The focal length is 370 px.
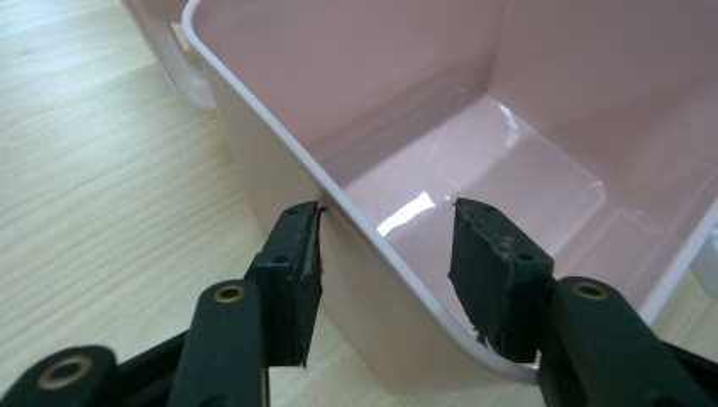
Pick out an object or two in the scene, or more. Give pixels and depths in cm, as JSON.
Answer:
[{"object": "box", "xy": [280, 144], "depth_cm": 9.6}]

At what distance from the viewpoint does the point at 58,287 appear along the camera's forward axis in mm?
192

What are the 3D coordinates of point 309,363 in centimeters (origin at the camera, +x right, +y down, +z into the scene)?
(-2.4, 8.1, 18.4)

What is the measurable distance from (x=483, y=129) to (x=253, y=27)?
7.07 inches

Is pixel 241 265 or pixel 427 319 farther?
pixel 241 265

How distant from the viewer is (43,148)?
0.759ft

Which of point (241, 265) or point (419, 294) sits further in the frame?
point (241, 265)

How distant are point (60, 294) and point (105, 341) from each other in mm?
38

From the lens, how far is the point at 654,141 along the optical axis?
0.216 m

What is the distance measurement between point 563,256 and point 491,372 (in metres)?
0.181

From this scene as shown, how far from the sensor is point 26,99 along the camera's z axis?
0.249 metres

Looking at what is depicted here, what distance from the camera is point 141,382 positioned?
2.39 inches

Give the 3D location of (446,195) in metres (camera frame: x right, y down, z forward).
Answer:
(0.058, -0.005, 0.237)

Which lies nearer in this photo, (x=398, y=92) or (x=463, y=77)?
(x=398, y=92)

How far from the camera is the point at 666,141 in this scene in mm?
210

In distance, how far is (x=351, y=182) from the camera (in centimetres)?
23.6

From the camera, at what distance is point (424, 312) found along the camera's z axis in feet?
0.253

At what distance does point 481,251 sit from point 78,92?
0.978ft
